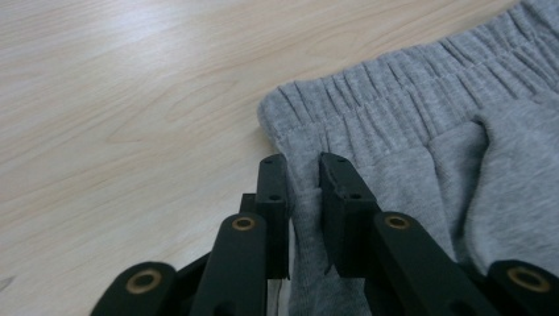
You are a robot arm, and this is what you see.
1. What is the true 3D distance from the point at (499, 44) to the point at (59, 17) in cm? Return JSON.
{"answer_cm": 23.3}
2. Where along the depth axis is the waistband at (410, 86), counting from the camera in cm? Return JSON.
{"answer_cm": 12.7}
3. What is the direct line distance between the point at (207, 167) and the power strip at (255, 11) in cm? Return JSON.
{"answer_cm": null}
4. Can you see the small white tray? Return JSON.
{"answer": false}
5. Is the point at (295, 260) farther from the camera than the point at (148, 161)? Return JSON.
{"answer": false}
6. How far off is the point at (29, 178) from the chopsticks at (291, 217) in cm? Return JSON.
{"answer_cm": null}
